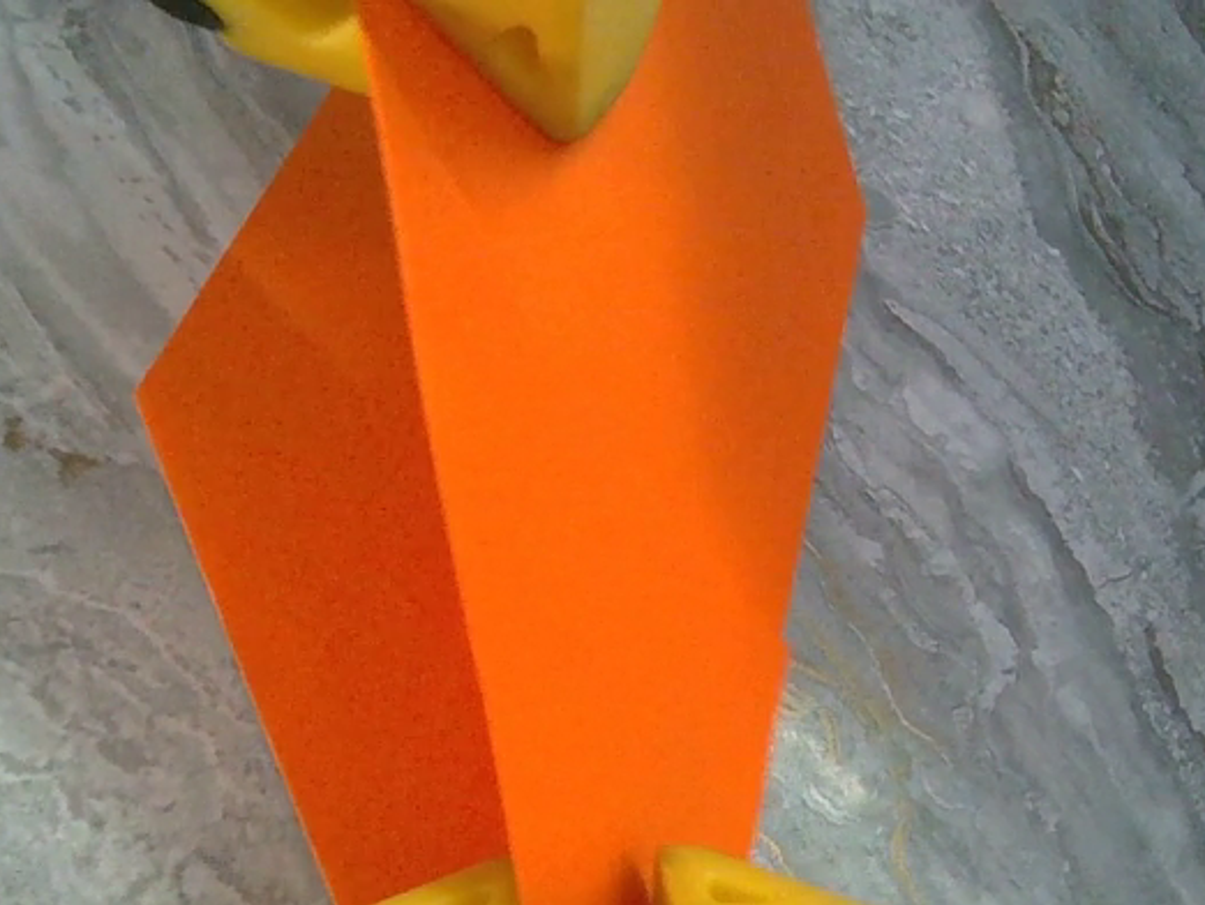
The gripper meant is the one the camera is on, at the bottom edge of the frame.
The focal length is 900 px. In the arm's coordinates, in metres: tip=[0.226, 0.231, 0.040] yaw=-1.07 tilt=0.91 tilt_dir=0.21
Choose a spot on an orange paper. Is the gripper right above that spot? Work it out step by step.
Orange paper: pixel (345, 449)
Going straight down, the gripper lands at: (602, 896)
Gap right in the image: about -0.030 m
Gap up in the image: about 0.058 m
Image right, in the arm's axes = (cos(yaw), sin(yaw)) = (cos(-1.07), sin(-1.07)) = (0.480, -0.877)
Image up, in the arm's axes = (-sin(yaw), cos(yaw)) = (0.877, 0.480)
Move = gap right * image right + gap up * image up = -0.030 * (0.480, -0.877) + 0.058 * (0.877, 0.480) = (0.036, 0.054) m
New position = tip + move = (0.226, 0.231) + (0.036, 0.054) = (0.262, 0.285) m
Length of the move = sqrt(0.036^2 + 0.054^2) = 0.065 m
Lined up (within 0.02 m)? 0.065 >= 0.02, so no
